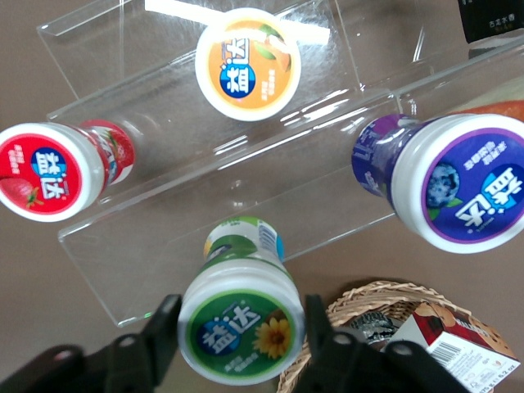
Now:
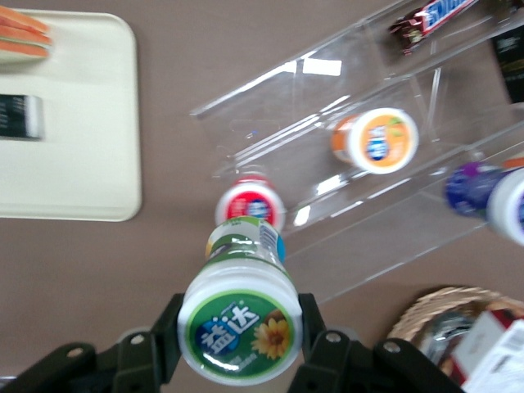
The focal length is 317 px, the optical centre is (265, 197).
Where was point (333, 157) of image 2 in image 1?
hidden
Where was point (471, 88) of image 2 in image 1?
[424, 31]
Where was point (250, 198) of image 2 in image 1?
[31, 149]
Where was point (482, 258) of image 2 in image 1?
[422, 248]
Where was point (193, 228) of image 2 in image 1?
hidden
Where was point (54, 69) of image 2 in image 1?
out of view
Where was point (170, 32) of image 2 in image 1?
out of view
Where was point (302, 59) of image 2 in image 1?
out of view
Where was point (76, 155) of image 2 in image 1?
out of view
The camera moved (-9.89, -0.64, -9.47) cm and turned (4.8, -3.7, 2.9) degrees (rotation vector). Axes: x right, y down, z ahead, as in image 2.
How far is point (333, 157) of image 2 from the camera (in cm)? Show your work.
In image 1: hidden, so can't triangulate
Depth by eye: about 43.1 cm
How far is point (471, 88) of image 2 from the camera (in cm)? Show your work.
In image 1: (424, 31)
Lens distortion: small
Without the rotation = (424, 31) rotated by (-4.8, 3.7, -2.9) degrees = (435, 50)
Parallax in y = 50 - 88 = -38 px
Pixels from centre = 50 - 197 = -147 px
Depth = (focal length * move down - pixels from centre * move ahead) / parallax = (317 * (-0.64) - (-147) * (-9.47)) / (-38) = (-202.88 - 1392.09) / (-38) = -1594.97 / (-38) = 42.0 cm
